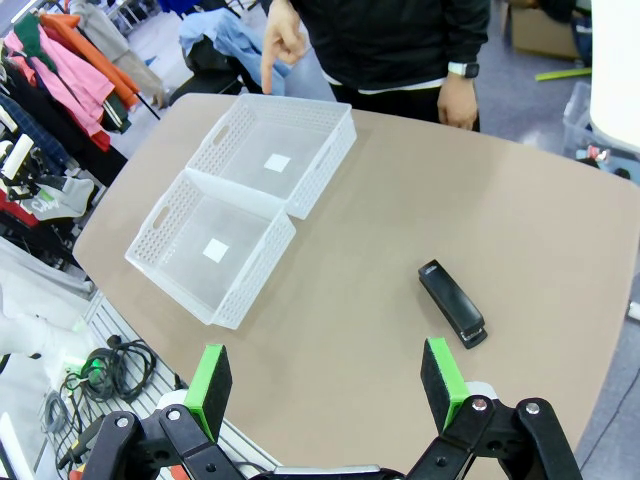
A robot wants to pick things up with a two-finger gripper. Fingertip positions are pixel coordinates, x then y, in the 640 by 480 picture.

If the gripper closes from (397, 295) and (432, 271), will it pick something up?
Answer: No

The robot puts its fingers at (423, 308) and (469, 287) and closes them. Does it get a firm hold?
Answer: Yes

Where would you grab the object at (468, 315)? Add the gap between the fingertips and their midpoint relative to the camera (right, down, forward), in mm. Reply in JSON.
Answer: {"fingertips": [[432, 313], [467, 288]], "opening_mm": 54, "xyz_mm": [161, 67, 432]}

